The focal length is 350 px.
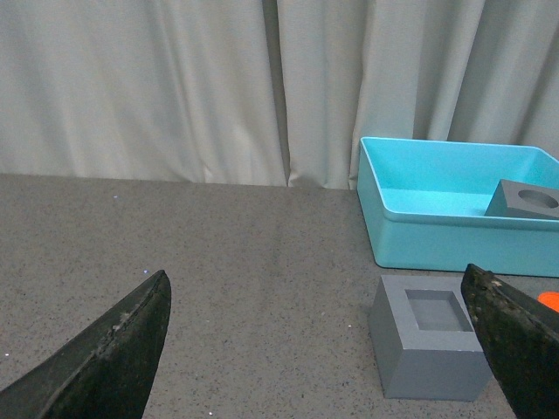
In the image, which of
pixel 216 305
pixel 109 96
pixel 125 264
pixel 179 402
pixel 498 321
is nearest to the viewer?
pixel 498 321

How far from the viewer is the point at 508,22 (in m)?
0.530

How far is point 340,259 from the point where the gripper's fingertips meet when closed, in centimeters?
41.7

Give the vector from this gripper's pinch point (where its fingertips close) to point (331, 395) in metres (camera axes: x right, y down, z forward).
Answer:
(0.041, 0.160, 0.239)

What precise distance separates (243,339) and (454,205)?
469 millimetres

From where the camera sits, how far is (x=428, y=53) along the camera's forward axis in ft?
1.808

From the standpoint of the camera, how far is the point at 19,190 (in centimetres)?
64.0

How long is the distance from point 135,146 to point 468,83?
598 millimetres

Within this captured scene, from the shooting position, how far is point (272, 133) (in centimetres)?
61.2

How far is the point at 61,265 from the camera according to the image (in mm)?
479

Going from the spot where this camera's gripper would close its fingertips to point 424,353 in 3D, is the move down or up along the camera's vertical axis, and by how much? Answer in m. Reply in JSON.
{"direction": "down", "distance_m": 0.101}

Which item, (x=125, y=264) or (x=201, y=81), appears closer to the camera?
(x=125, y=264)

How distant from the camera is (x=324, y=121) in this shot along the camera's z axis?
60.1cm

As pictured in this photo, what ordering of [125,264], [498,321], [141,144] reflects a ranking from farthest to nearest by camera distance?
[141,144]
[125,264]
[498,321]

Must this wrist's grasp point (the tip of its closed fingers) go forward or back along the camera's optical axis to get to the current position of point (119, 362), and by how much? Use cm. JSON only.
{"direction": "back", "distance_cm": 3.0}

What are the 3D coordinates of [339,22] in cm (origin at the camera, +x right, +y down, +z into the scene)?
(9.2, -29.4, 52.8)

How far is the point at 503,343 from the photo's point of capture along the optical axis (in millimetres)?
83

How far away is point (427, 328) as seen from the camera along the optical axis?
34.1 cm

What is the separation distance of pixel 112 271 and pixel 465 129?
0.638m

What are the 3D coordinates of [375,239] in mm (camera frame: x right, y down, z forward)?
(138, 36, 500)

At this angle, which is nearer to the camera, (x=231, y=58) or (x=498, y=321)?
(x=498, y=321)

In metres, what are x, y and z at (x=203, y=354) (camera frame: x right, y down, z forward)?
(-0.081, 0.150, 0.373)

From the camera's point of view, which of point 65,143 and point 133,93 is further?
point 65,143

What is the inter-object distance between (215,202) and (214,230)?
8.5cm

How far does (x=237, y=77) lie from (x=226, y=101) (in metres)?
0.048

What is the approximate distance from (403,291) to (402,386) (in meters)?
0.088

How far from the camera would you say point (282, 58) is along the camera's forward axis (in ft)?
1.734
